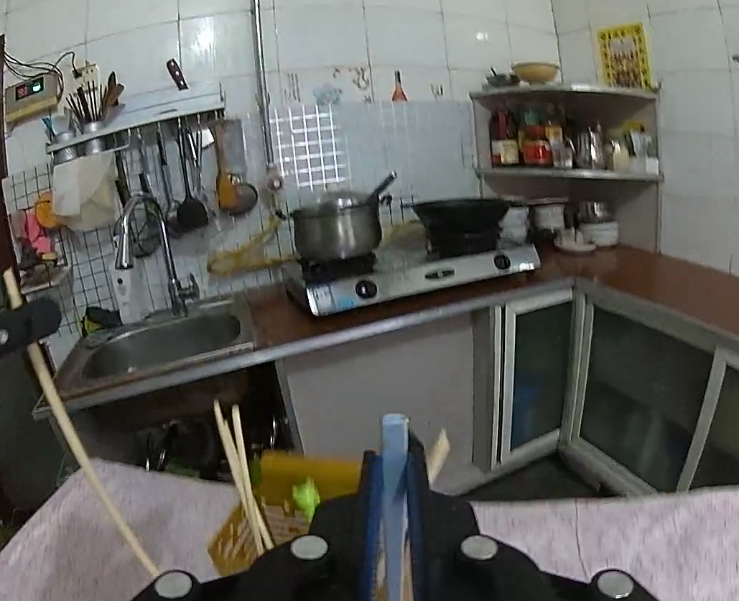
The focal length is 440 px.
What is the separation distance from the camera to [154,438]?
4.315 feet

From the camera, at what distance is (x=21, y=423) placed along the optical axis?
1323 mm

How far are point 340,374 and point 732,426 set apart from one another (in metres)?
1.037

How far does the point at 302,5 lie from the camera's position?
1.316m

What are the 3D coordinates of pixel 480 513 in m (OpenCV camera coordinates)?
(0.125, 0.240, 0.448)

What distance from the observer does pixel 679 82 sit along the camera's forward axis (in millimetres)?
1202

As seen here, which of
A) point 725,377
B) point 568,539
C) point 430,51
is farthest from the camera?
point 430,51

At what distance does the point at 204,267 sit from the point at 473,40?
1.377 meters

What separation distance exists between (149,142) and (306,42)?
2.065 feet

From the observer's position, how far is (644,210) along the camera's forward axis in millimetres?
1523

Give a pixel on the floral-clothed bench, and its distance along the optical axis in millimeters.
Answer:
(641,558), 335 millimeters

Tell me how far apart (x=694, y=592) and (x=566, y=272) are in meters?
1.143

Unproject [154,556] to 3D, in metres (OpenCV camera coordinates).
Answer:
(-0.259, 0.291, 0.409)

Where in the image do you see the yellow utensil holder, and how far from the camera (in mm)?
[282,518], 345 mm

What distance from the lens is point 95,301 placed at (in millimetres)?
1306

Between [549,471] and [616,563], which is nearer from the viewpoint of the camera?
[616,563]

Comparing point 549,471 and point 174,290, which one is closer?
point 174,290

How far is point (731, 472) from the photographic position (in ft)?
2.615

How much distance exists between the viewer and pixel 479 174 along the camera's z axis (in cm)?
173.1
